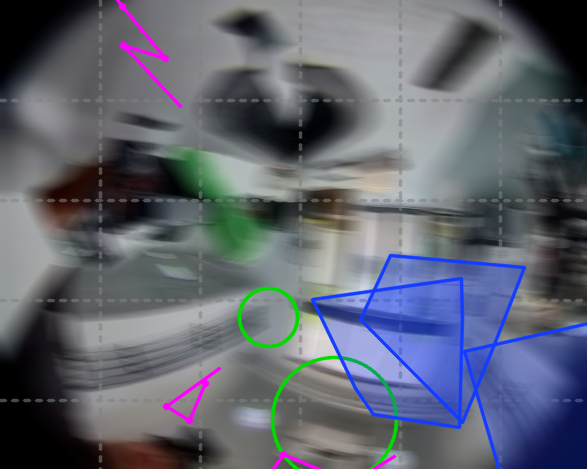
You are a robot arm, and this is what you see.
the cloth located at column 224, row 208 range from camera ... 0.14 meters.
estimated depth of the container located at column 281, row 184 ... 0.27 meters.
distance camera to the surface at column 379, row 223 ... 2.78 meters.
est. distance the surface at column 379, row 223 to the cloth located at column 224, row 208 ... 3.31 meters.
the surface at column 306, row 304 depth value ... 3.29 meters.
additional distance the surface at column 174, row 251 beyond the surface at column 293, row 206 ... 2.05 meters.
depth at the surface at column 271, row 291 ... 3.53 meters.
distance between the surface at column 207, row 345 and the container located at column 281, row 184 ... 3.69 meters.
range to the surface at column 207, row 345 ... 2.26 meters.
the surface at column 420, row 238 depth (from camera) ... 2.32 meters.
